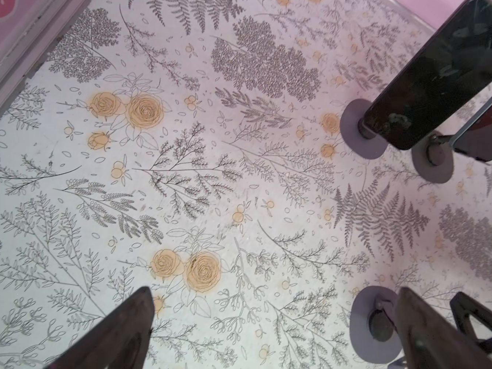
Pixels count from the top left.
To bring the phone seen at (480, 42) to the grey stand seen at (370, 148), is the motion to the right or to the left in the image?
left
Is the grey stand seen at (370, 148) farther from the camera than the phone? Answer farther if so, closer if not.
farther
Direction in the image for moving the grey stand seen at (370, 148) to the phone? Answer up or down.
up
